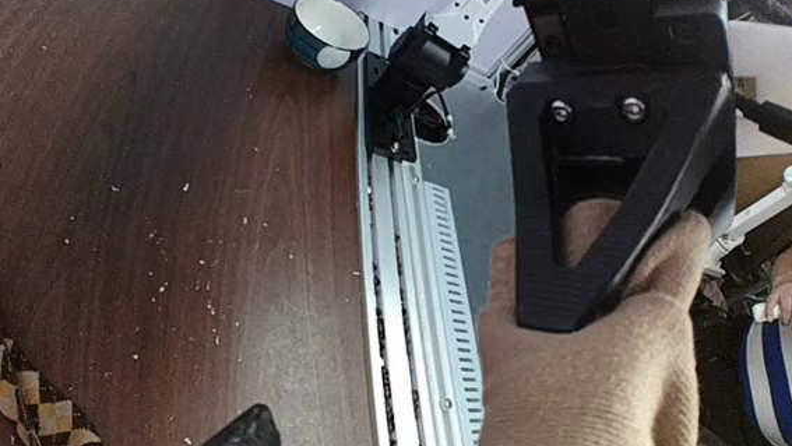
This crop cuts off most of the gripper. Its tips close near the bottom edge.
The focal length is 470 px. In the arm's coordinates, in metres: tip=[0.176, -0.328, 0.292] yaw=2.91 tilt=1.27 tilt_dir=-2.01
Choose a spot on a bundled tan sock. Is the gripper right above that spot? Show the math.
Bundled tan sock: at (591, 431)
Where the gripper would land: (464, 439)
Offset right in the image ≈ 0.001 m
Offset up in the image ≈ -0.008 m
Image right, in the arm's axes = (cos(yaw), sin(yaw)) = (cos(2.91), sin(2.91)) = (-0.973, 0.230)
Image up, in the arm's axes = (-sin(yaw), cos(yaw)) = (-0.230, -0.973)
Move = offset right × image right + offset up × image up = 0.001 × (-0.973, 0.230) + (-0.008) × (-0.230, -0.973) = (0.001, 0.008) m
Target = tip + move = (0.176, -0.328) + (0.001, 0.008) = (0.177, -0.320) m
Length of the move = √(0.001² + 0.008²) = 0.008 m
Lined up (within 0.02 m)? 0.008 < 0.02, so yes
